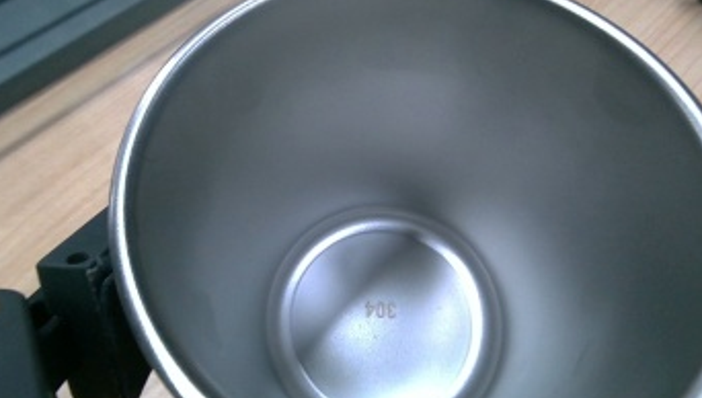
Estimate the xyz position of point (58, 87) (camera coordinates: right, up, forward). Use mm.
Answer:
(-137, 53, 206)

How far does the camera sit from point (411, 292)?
119mm

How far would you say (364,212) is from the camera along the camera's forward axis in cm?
12.8

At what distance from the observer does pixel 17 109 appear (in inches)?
7.88

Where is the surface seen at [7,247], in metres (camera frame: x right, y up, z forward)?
(-0.131, -0.018, 0.169)

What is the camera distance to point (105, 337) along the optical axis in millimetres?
71

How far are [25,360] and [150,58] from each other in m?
0.190

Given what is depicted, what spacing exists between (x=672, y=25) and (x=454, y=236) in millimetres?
191

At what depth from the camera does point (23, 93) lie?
0.200m

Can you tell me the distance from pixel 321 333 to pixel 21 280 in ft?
0.404

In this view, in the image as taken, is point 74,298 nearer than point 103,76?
Yes

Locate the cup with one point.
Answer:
(413, 189)

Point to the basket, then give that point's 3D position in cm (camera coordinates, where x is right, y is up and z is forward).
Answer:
(46, 19), at (-14.3, 8.5, 20.4)

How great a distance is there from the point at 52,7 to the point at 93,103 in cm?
5.5

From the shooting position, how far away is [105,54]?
215 mm

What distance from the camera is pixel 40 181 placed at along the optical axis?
182mm

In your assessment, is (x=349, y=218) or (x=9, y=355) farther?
(x=349, y=218)

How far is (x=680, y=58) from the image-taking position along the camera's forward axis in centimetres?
20.8

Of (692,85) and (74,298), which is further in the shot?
(692,85)
